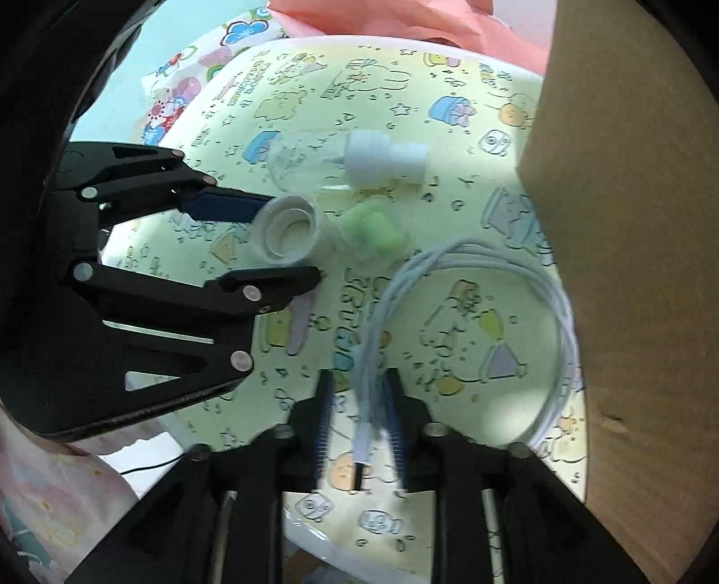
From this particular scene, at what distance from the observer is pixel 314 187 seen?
6.14 inches

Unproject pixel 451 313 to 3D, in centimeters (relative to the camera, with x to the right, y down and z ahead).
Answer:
(4.6, 0.4, 13.0)

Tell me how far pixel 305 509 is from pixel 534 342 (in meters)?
0.16

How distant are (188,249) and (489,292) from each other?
196 millimetres

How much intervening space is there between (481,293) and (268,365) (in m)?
0.12

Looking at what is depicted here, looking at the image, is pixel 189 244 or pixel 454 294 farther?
pixel 189 244

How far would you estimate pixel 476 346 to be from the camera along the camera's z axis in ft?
0.41

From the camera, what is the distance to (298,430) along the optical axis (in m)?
0.09

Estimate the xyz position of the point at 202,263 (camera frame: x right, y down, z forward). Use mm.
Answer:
(-105, -29, 166)

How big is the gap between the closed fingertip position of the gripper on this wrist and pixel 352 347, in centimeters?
1.8

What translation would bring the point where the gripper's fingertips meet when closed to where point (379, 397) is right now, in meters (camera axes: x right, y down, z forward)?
(0.010, 0.008, -0.002)

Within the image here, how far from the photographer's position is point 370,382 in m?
0.13

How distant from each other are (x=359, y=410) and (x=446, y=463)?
0.07 metres

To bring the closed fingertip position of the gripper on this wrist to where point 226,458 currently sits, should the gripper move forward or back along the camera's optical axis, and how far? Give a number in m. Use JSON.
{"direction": "back", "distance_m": 0.054}

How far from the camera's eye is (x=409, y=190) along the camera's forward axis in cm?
14.3

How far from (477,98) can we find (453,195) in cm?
9.6

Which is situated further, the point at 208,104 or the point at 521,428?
the point at 208,104

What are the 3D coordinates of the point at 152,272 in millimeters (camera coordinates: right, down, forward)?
(-164, -27, 177)

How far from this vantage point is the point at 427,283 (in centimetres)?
13.4

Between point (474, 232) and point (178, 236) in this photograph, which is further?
point (178, 236)

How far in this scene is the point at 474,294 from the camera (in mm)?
129

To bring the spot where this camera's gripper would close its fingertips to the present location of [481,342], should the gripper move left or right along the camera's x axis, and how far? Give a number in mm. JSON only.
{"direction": "right", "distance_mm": 60}

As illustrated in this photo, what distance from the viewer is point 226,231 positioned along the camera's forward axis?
16.6 cm

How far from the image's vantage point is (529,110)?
5.28 inches

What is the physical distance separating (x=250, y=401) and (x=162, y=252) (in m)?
0.14
